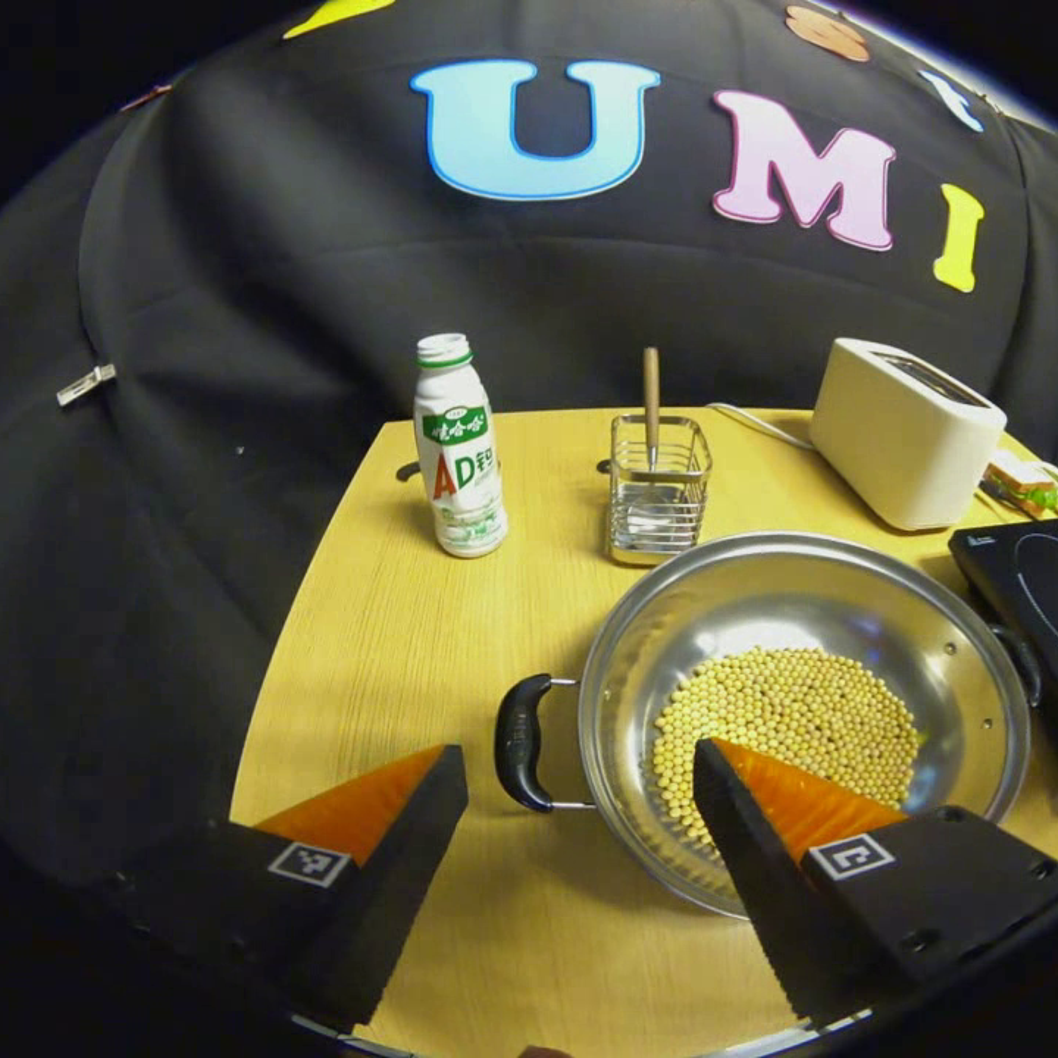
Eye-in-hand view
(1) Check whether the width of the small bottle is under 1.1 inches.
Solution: no
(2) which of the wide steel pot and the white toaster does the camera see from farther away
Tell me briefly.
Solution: The white toaster, I'd say.
